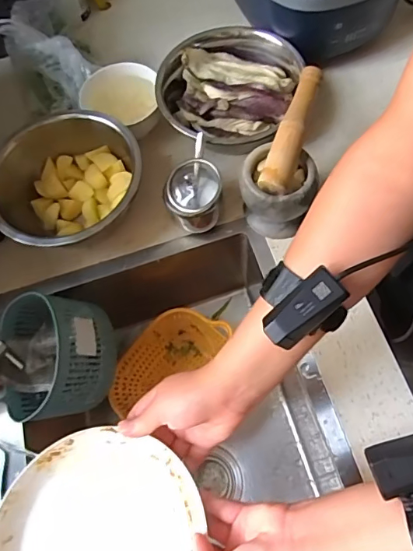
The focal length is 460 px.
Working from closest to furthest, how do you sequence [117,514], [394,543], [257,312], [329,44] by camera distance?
[394,543] → [257,312] → [117,514] → [329,44]

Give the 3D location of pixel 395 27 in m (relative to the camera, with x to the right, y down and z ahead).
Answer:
(0.349, -0.459, 0.762)

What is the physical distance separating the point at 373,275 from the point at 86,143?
1.596 ft

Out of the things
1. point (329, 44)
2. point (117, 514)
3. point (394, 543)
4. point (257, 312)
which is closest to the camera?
point (394, 543)

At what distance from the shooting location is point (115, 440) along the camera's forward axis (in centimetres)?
49.7

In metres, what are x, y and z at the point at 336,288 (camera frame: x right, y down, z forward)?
(0.105, 0.006, 0.356)

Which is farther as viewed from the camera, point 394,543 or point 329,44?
point 329,44

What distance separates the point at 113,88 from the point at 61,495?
22.08 inches

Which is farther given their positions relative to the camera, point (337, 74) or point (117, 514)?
point (337, 74)

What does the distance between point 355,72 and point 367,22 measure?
91mm

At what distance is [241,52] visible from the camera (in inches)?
28.60

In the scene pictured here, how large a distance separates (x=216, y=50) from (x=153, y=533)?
26.42 inches

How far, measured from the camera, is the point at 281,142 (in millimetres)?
551

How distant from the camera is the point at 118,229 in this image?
721 millimetres

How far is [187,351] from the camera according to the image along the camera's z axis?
0.82 metres

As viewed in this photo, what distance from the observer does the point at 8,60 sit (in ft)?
2.66

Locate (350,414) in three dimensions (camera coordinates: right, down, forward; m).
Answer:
(0.179, 0.162, 0.565)

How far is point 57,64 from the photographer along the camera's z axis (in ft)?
2.37

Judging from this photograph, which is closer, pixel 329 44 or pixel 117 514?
pixel 117 514

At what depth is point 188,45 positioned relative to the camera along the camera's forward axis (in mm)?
706

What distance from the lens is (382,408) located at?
22.18 inches

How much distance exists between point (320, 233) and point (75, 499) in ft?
1.17

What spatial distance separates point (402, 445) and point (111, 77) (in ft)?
2.13
